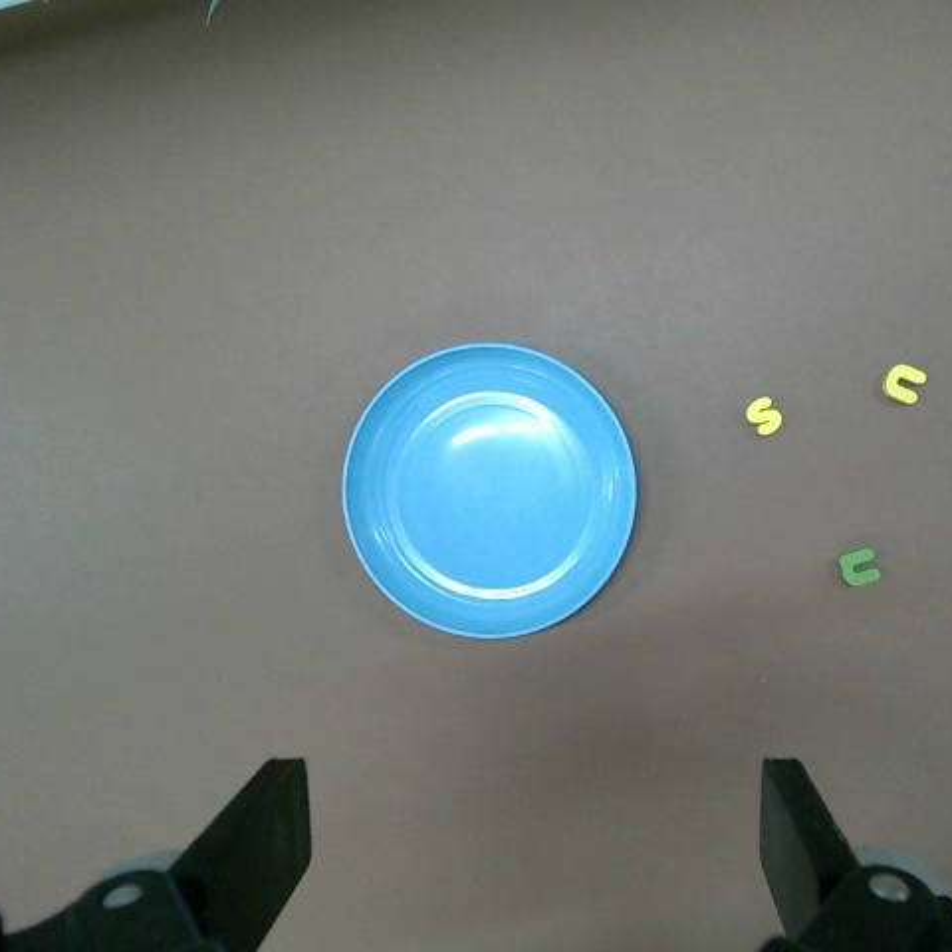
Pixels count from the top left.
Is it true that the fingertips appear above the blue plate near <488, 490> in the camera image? no
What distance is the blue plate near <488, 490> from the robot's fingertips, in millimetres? 377
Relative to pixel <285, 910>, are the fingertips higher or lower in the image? higher
